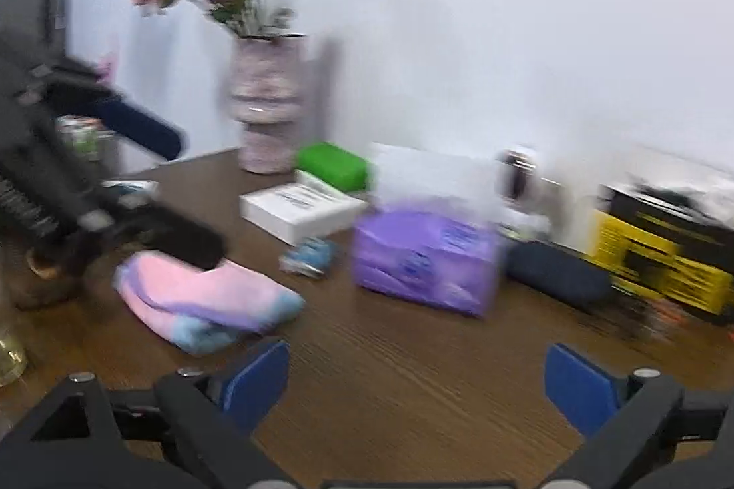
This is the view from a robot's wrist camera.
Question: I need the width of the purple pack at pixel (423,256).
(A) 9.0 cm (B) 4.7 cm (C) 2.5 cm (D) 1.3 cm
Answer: A

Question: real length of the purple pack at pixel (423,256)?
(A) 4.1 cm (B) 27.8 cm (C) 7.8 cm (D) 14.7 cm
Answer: D

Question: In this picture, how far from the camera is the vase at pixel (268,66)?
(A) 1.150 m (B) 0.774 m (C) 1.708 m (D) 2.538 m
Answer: B

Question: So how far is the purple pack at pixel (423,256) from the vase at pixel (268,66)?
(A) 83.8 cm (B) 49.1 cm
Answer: B

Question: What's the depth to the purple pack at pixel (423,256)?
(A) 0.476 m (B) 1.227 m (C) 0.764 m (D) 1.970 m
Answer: A

